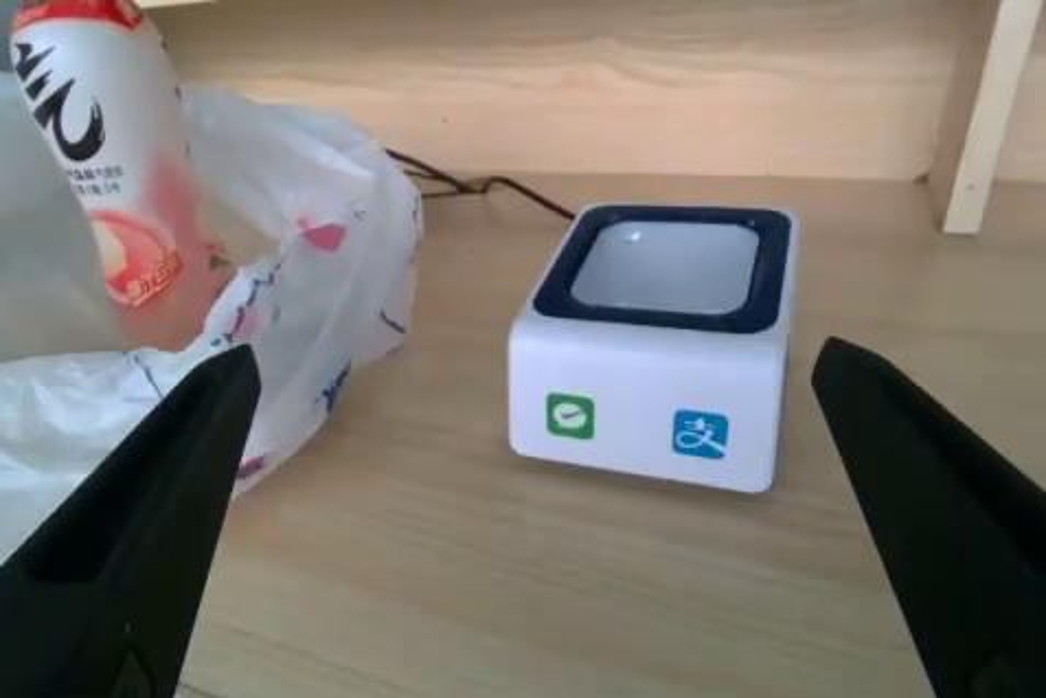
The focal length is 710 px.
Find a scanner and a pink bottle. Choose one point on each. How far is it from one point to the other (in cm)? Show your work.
Scanner: pixel (661, 376), depth: about 24.5 cm
Pink bottle: pixel (97, 152), depth: about 32.2 cm
Gap in the image plane: about 25.9 cm
Depth gap = 32.2 - 24.5 = 7.7 cm
Straight-line distance = sqrt(gap in the image plane^2 + depth gap^2) = sqrt(25.9^2 + 7.7^2) = 27.0 cm
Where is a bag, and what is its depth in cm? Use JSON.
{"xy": [9, 459], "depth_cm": 23.9}
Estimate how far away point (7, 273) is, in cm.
37.0
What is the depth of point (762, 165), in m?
0.531
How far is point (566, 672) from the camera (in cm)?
20.4
